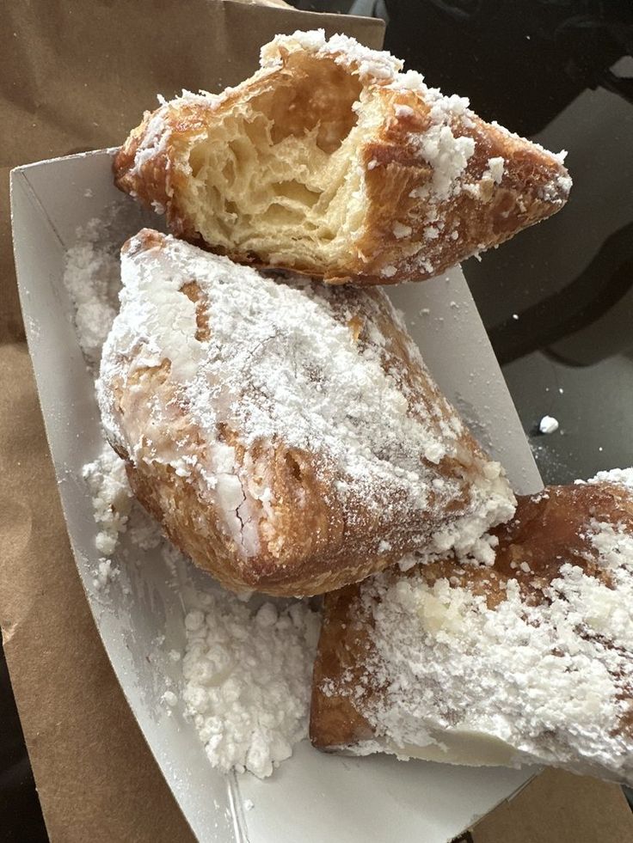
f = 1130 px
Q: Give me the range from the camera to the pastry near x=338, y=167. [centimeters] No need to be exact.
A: approx. 26 centimeters
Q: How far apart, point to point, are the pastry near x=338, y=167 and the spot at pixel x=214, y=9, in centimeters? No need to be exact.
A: approx. 8 centimeters
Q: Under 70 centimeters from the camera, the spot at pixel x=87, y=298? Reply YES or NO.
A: YES
